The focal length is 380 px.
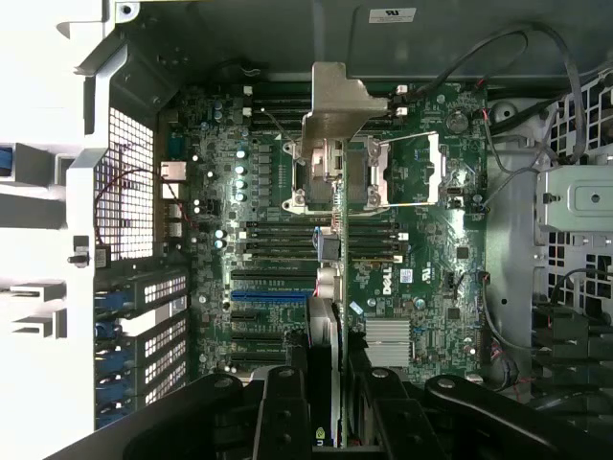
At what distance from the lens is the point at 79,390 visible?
224mm

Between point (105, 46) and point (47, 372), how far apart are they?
0.348 meters

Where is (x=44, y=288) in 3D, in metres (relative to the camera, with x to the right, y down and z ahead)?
(-0.259, 0.054, 0.370)

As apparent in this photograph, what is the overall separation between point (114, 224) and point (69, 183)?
0.046m

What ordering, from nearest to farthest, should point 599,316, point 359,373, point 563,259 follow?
point 359,373 → point 599,316 → point 563,259

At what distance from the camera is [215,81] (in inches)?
14.35

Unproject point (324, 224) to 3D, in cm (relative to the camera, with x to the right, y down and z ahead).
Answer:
(1.8, -1.0, 36.3)

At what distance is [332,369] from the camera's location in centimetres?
13.2

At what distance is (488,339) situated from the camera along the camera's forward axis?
1.164 feet

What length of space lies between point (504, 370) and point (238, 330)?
25.7cm

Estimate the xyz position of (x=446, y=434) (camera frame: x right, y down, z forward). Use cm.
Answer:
(3.6, 5.1, 9.6)

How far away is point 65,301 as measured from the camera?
1.290 feet

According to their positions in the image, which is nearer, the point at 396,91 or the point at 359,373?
the point at 359,373

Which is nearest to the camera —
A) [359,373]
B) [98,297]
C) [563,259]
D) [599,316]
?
[359,373]

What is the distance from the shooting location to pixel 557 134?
345 millimetres

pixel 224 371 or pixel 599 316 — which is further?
pixel 224 371

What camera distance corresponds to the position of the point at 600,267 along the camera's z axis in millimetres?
295

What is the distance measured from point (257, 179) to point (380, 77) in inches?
5.98

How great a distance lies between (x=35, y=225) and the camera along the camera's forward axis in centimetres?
36.2

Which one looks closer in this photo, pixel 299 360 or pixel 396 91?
pixel 299 360

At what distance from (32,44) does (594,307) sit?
1.957 feet

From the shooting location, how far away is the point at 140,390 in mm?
271

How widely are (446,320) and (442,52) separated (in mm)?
238
